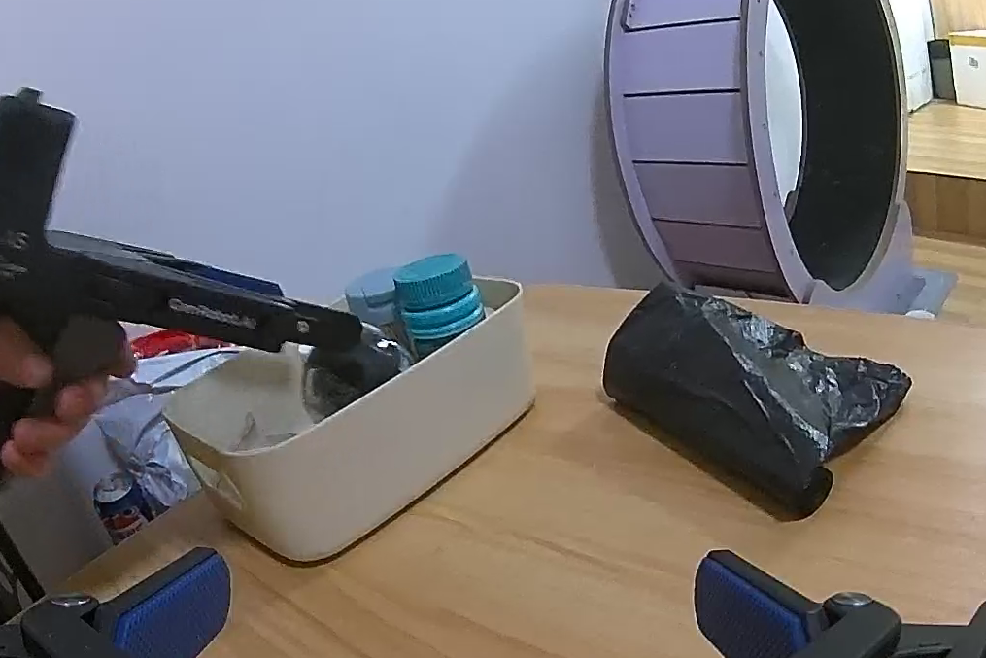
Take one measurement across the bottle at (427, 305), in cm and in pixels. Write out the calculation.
Real size ≈ 4.5 cm
Edges: (401, 316), (475, 287)
Size in pixels = √((475 − 401)² + (316 − 287)²) = 79 px
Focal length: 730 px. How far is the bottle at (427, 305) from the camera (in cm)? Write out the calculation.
Depth = focal length × real size ÷ size in pixels = 730 × 4.5 ÷ 79 = 41.6 cm
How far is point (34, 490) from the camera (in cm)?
81.0
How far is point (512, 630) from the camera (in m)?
0.274
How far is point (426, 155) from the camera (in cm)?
107.9
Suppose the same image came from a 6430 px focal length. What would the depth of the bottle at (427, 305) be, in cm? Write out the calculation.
Depth = focal length × real size ÷ size in pixels = 6430 × 4.5 ÷ 79 = 366.3 cm
